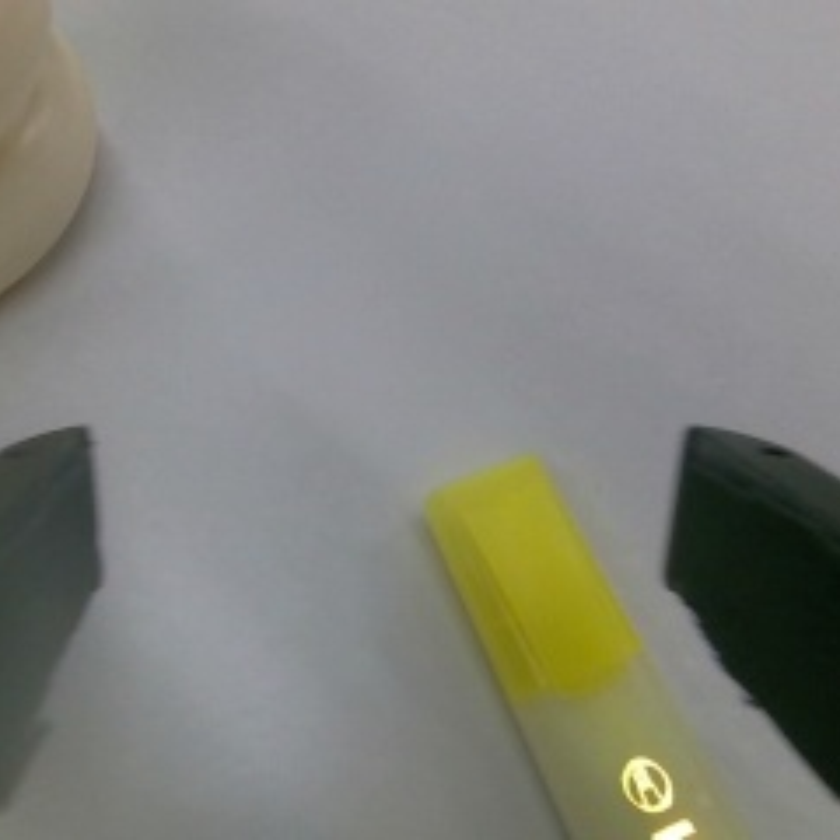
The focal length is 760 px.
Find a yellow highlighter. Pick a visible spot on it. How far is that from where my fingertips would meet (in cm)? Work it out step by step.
Where the fingertips would meet: at (377, 463), depth ≈ 11.2 cm
Yellow highlighter: at (635, 792), depth ≈ 12.4 cm
Ahead = object depth - fingertip depth = 12.4 - 11.2 = 1.2 cm
Right of the fingertips ≈ 4.3 cm
Down from the fingertips ≈ 5.5 cm
Total distance = sqrt(ahead^2 + right^2 + down^2) = sqrt(1.2^2 + 4.3^2 + 5.5^2) = 7.1 cm
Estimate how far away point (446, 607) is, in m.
0.143
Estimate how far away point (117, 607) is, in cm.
14.5
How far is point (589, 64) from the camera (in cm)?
20.3
